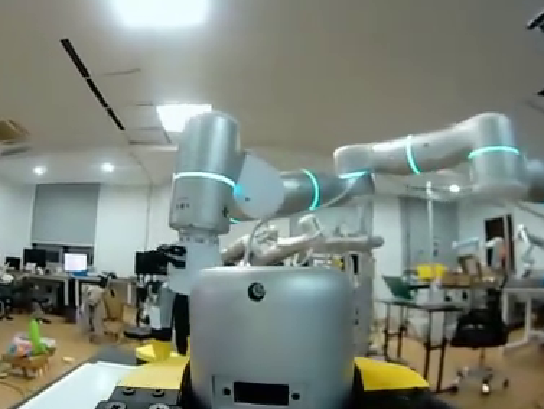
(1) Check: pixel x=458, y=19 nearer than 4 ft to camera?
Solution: no
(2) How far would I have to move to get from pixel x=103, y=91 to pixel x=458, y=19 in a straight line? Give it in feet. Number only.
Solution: 10.3
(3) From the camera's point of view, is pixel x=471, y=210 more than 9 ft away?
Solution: yes
